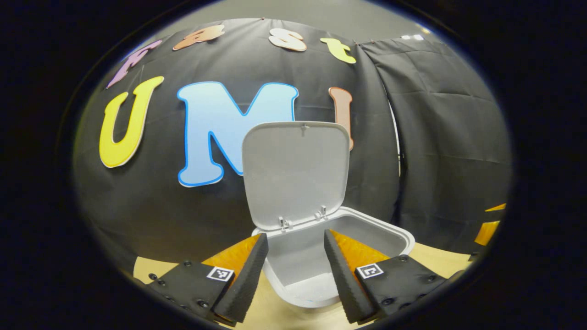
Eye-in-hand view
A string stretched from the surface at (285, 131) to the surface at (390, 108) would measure 89.4 cm.
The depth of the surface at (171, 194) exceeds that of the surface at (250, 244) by 19.3 cm.
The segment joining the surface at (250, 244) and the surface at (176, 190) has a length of 35.5 cm.
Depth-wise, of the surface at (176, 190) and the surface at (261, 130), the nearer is the surface at (261, 130).
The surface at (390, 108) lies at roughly 71.9 cm from the camera.
